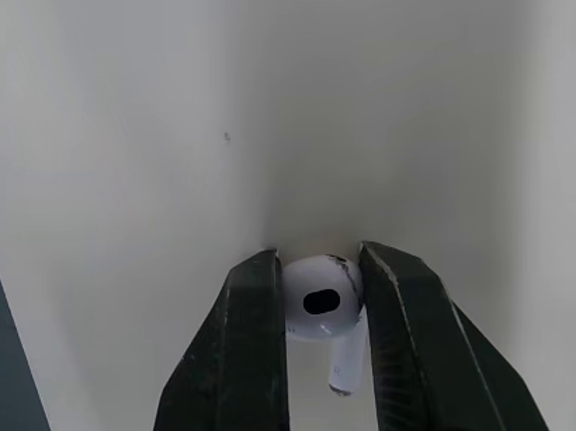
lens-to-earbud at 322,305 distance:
9.0 cm.
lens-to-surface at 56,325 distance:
10.3 cm.
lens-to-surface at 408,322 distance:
7.2 cm.
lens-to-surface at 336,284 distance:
8.9 cm.
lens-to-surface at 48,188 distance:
9.4 cm.
